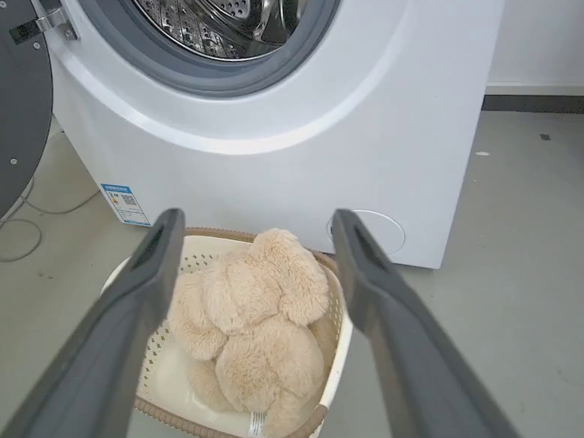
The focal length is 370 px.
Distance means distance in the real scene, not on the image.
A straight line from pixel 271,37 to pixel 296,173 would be 16.9 in long.
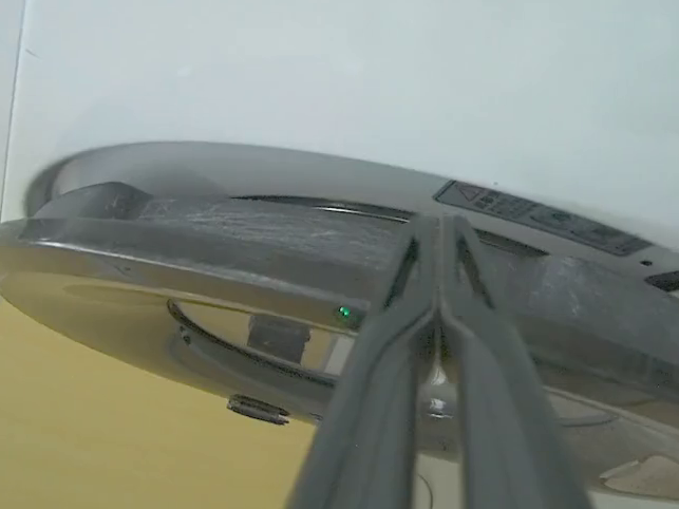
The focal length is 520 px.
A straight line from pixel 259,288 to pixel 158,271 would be 1.3 in long.
